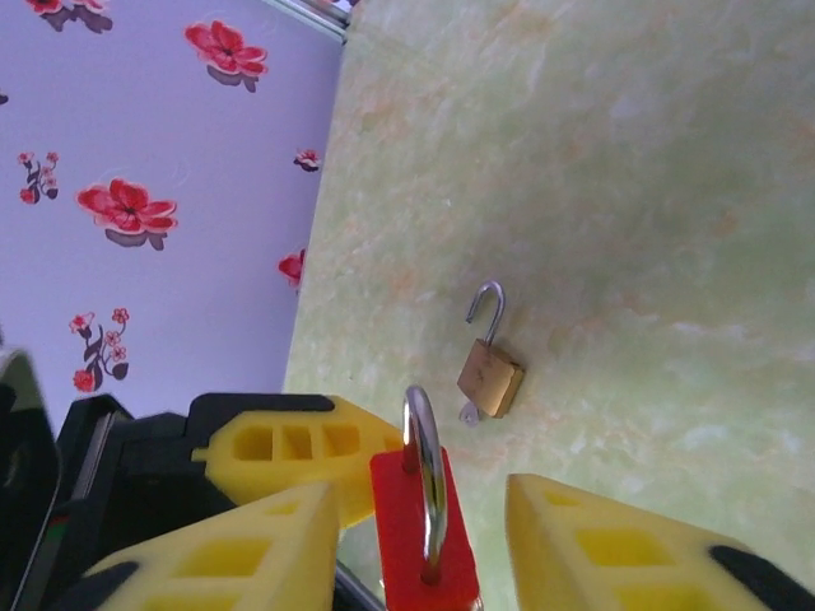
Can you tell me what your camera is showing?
Yellow gripper fingers and a red padlock are in the foreground, with an open brass padlock lying on a marbled green surface next to a pale wall with red flowers.
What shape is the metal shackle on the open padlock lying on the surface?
A curved hook shape
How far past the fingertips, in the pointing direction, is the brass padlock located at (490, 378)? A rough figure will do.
22 centimeters
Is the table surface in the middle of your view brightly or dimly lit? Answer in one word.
Dimly
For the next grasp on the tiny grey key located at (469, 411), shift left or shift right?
Right
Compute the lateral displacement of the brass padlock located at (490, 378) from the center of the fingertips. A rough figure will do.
5 centimeters right
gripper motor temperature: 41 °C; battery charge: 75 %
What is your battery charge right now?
My battery charge is 75 %.
